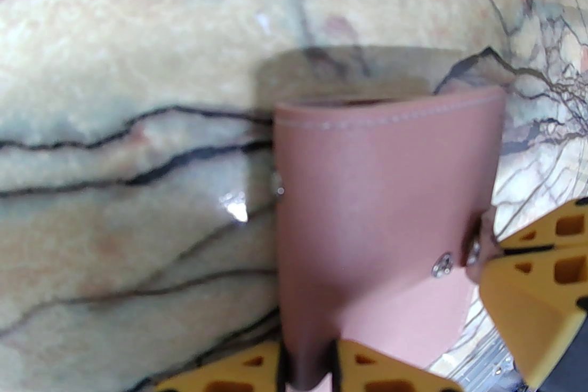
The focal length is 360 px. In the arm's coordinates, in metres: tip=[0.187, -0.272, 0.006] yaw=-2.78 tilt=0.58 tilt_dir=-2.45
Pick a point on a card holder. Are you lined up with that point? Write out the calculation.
Card holder: pixel (384, 182)
Where the gripper would land: (290, 342)
Offset right in the picture ≈ 0.013 m
Offset up in the picture ≈ 0.049 m
Picture right, in the arm's axes = (cos(yaw), sin(yaw)) = (cos(-2.78), sin(-2.78)) = (-0.935, -0.354)
Picture up, in the arm's axes = (-sin(yaw), cos(yaw)) = (0.354, -0.935)
Move = offset right · picture right + offset up · picture up = 0.013 · (-0.935, -0.354) + 0.049 · (0.354, -0.935) = (0.005, -0.050) m
Target = tip + move = (0.187, -0.272) + (0.005, -0.050) = (0.192, -0.322) m
Distance to move = √(0.005² + (-0.050)²) = 0.050 m
Lined up (within 0.02 m)? 0.050 ≥ 0.02, so no
